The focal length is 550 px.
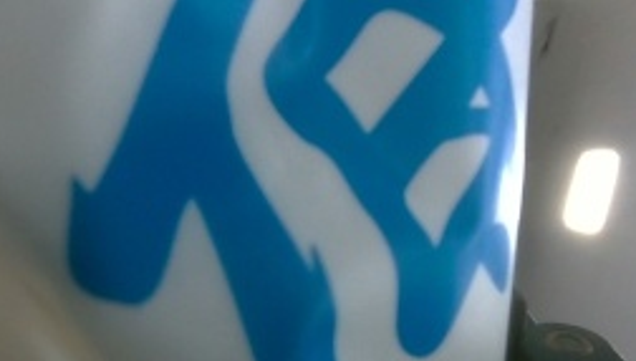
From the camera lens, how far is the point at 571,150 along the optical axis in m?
2.32

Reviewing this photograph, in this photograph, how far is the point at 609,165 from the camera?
82.48 inches

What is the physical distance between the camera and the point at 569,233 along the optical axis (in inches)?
85.74

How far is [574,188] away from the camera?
2238 millimetres

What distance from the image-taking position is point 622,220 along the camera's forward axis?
194.4 centimetres
